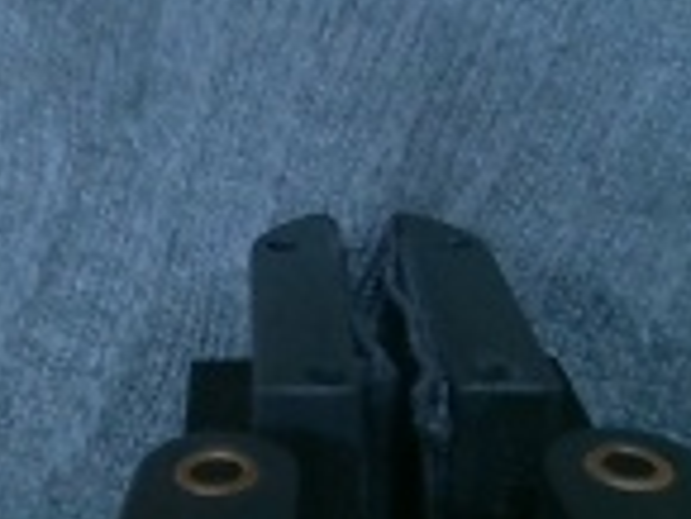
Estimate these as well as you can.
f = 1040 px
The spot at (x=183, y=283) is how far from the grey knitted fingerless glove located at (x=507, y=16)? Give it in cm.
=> 4.5 centimetres
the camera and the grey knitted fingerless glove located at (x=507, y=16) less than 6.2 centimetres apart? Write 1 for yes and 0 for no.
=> 0
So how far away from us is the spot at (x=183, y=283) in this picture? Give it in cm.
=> 10.3 centimetres
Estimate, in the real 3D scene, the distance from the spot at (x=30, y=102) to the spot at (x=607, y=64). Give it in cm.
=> 6.5 centimetres
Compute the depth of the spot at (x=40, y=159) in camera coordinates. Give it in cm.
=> 10.5 centimetres
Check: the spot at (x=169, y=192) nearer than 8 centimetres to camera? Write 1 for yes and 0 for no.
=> 0
